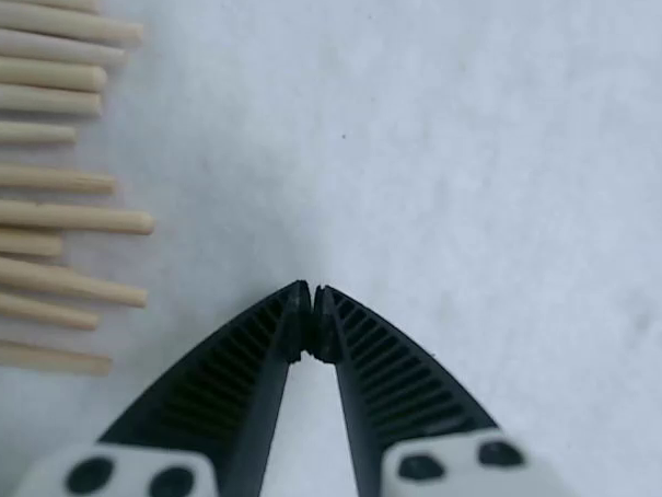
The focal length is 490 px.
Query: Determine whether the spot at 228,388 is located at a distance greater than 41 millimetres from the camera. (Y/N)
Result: Y
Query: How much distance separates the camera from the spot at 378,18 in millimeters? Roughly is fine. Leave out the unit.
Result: 143
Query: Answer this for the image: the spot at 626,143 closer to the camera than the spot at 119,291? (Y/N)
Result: N
